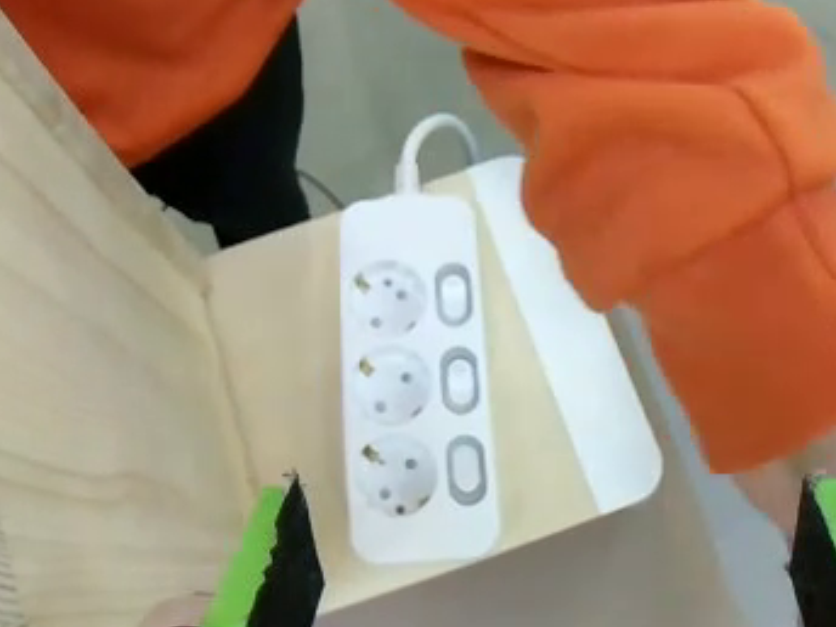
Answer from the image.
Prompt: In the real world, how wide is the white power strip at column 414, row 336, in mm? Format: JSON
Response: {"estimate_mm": 69}

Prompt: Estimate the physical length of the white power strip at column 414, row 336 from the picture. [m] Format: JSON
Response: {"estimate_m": 0.175}

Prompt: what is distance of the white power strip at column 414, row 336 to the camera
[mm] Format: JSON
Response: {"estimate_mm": 414}

